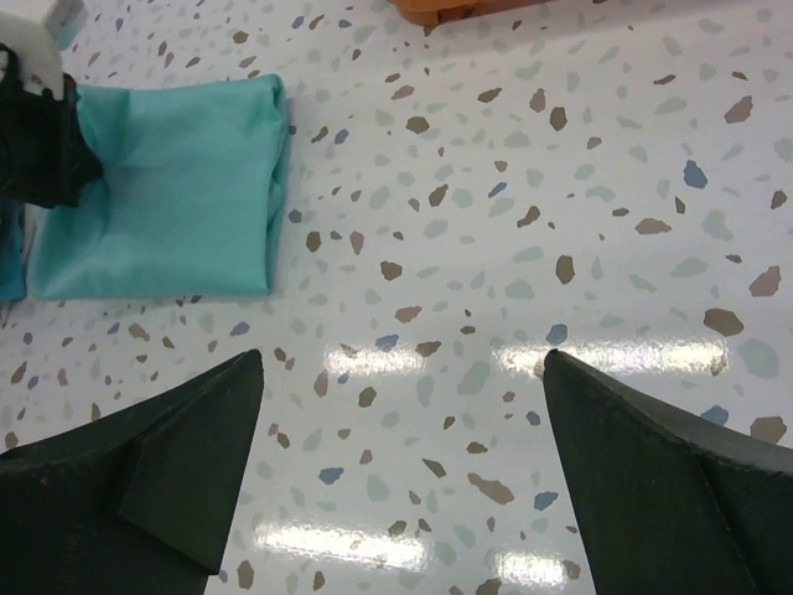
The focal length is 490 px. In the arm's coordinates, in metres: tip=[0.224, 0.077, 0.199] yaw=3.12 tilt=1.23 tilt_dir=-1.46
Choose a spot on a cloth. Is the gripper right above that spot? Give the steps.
Cloth: at (180, 220)
Spot straight below the gripper: (505, 419)
Offset right in the image ≈ -0.268 m
Offset up in the image ≈ 0.176 m
Image right, in the arm's axes = (cos(yaw), sin(yaw)) = (cos(3.12), sin(3.12)) = (-1.000, 0.022)
Image up, in the arm's axes = (-sin(yaw), cos(yaw)) = (-0.022, -1.000)
Move = offset right × image right + offset up × image up = -0.268 × (-1.000, 0.022) + 0.176 × (-0.022, -1.000) = (0.264, -0.182) m
Goal = tip + move = (0.224, 0.077) + (0.264, -0.182) = (0.488, -0.105) m
Distance to move = √(0.264² + (-0.182)²) = 0.321 m
Lined up (within 0.02 m)? 0.321 ≥ 0.02, so no
